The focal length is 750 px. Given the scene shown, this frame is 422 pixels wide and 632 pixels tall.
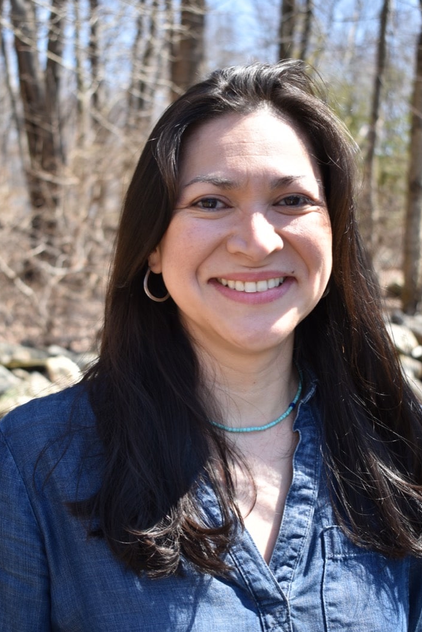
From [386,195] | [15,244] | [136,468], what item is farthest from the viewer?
[386,195]

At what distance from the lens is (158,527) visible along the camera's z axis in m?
1.53

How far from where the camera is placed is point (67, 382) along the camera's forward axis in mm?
2242

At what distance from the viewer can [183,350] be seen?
5.99ft

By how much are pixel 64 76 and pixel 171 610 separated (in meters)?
13.2

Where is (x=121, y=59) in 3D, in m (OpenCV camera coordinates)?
(-1.18, -3.40, 10.08)

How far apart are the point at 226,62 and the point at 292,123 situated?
53.6 feet

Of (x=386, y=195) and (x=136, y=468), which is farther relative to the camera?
(x=386, y=195)

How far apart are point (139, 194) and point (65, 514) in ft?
2.38

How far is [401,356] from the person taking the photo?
749 cm

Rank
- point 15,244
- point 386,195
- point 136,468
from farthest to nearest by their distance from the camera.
point 386,195 > point 15,244 > point 136,468

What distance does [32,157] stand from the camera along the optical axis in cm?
1001

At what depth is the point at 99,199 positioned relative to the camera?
33.1 feet

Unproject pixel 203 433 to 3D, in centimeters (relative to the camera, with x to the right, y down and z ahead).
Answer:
(-2, 27, 170)

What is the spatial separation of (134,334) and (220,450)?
1.17ft

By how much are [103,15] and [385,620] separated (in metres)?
8.20

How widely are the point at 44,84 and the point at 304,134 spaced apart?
9478mm

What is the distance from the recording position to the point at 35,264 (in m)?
9.22

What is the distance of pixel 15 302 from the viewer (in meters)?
9.53

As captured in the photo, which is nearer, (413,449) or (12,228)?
(413,449)

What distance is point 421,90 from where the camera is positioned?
346 inches

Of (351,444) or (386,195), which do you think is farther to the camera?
(386,195)

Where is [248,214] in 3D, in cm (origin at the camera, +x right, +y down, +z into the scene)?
(8, -22, 165)
